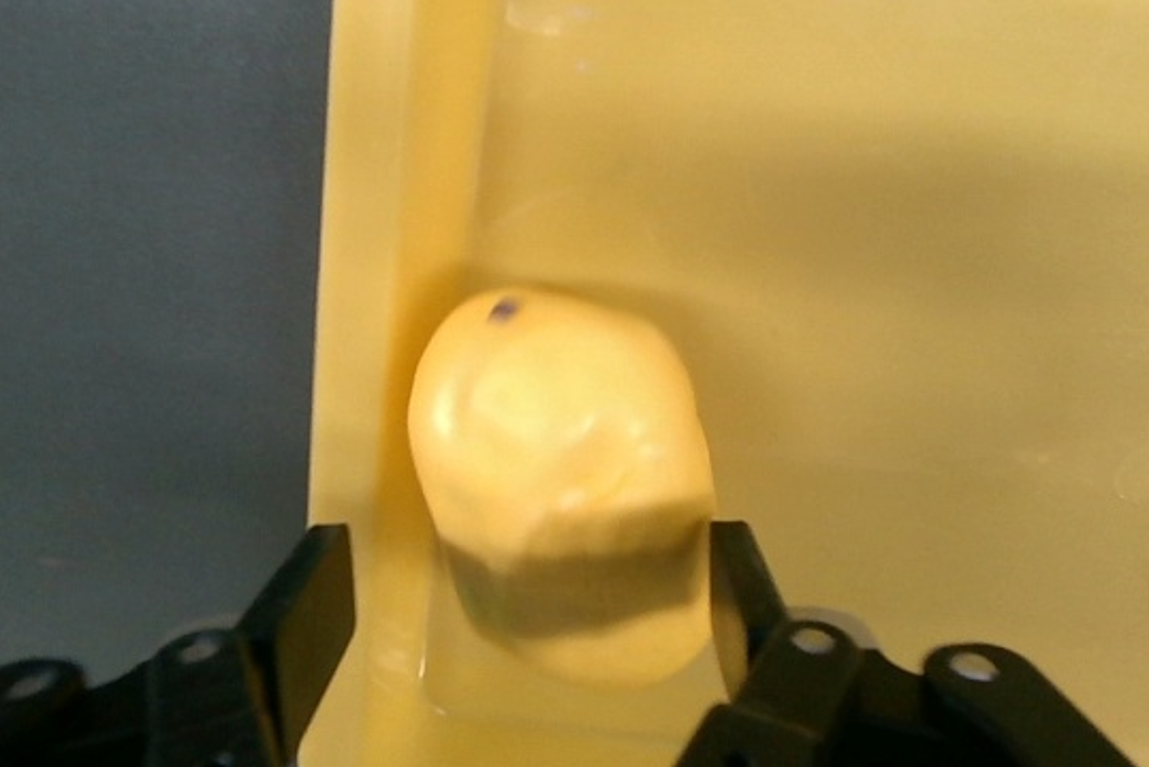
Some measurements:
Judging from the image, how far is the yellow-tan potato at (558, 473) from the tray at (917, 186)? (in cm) Approximately 9.8 centimeters.
